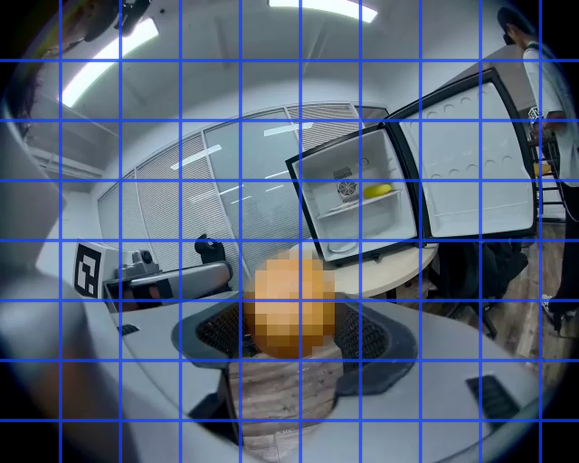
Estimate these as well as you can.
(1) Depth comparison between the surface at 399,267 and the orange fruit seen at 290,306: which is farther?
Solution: the surface at 399,267
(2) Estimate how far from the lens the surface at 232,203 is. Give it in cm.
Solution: about 142.0 centimeters
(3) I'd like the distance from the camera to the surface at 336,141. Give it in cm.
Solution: about 42.8 centimeters
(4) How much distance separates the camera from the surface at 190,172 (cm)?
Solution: about 132.8 centimeters
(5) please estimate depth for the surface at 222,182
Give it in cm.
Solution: about 139.1 centimeters
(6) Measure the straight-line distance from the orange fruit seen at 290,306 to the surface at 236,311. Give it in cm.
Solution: about 3.3 centimeters
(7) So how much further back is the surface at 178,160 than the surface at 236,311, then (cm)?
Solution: about 122.1 centimeters
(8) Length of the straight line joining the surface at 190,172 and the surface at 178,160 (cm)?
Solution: about 26.4 centimeters
